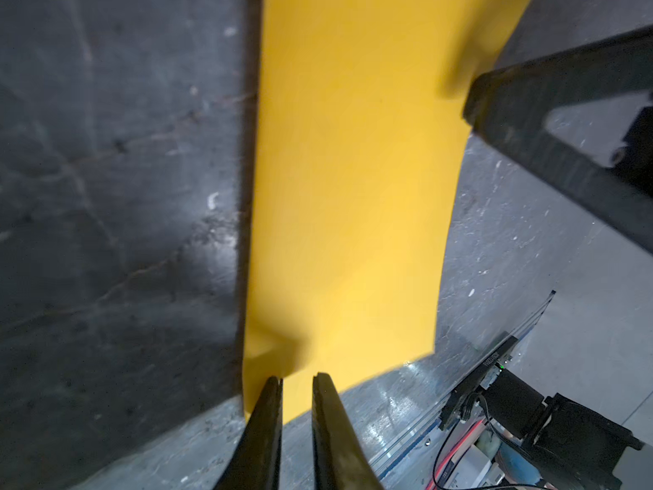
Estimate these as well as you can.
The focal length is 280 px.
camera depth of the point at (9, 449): 53 millimeters.
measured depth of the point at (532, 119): 78 millimeters.
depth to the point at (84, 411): 60 millimeters.
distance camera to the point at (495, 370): 418 millimeters.
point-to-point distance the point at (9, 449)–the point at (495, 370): 484 millimeters.
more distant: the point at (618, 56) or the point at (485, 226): The point at (485, 226).
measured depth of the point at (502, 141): 82 millimeters.
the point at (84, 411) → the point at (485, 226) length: 193 millimeters.
